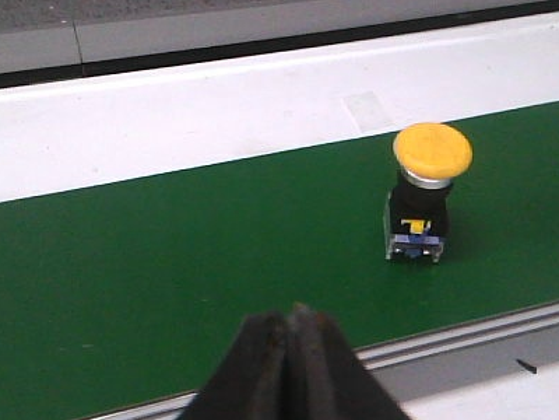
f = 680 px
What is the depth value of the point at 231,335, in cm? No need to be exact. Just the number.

35

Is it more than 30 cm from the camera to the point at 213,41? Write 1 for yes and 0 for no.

1

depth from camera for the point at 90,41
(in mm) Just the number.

577

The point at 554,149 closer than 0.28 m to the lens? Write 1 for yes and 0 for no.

0

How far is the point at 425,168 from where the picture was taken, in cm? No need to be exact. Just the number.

33

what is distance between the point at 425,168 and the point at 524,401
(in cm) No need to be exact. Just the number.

17

